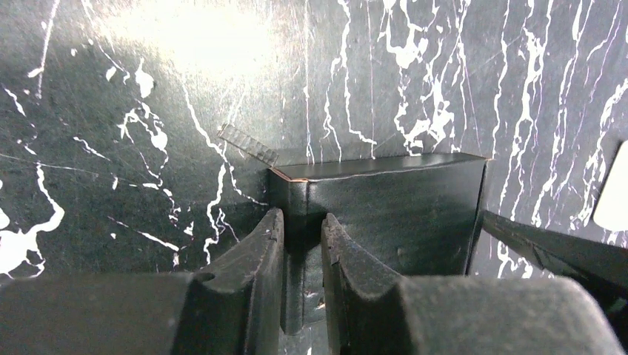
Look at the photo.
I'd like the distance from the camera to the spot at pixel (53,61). 10.5 cm
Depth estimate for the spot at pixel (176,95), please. 12.6 cm
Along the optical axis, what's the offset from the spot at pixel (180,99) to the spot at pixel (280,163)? 2.9 cm
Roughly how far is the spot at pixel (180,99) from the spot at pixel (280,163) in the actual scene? 5.3 cm
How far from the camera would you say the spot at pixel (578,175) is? 32.9 cm
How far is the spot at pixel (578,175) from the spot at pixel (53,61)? 43.0 cm
